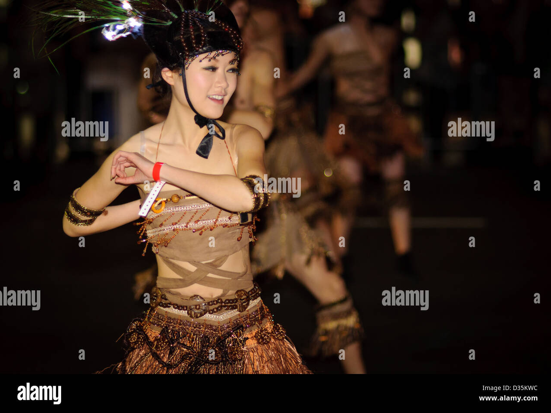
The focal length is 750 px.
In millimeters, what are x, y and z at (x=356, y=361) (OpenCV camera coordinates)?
(412, 790, 3808)

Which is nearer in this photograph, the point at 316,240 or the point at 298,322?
the point at 316,240

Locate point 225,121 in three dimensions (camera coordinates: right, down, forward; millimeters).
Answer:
(-219, -374, 3286)

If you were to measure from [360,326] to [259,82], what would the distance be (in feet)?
5.04

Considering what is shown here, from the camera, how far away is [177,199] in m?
2.52

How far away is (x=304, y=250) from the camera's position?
13.4ft

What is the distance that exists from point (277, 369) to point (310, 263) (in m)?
1.48

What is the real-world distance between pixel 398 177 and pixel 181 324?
4236 millimetres

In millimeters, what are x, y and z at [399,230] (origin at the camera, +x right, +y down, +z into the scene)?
(1068, 206, 6446)

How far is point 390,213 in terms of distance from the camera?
6513mm

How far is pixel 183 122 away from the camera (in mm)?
2569

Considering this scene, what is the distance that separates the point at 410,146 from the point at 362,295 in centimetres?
137

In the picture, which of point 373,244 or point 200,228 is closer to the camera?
point 200,228

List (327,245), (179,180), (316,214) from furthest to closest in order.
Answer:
(316,214)
(327,245)
(179,180)

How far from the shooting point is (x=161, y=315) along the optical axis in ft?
8.60

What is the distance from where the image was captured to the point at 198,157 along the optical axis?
2.56 m

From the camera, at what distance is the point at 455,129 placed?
17.2 metres

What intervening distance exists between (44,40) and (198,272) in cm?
102

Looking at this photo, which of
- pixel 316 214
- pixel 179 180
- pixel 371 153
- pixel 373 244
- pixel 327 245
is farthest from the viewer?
pixel 373 244

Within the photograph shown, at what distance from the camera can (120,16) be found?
8.26ft

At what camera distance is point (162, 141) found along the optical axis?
259 centimetres

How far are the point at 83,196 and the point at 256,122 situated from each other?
3.55 feet
